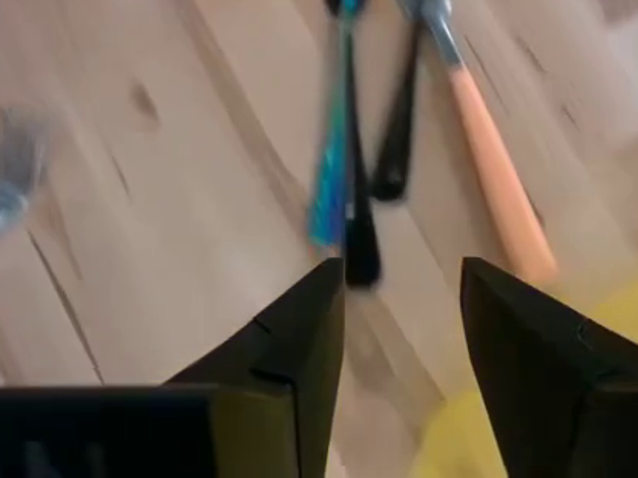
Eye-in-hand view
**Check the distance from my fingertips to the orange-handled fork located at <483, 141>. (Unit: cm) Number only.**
15.5

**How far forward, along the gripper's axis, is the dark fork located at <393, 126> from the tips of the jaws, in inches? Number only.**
6.2

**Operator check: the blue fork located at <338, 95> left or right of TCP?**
left

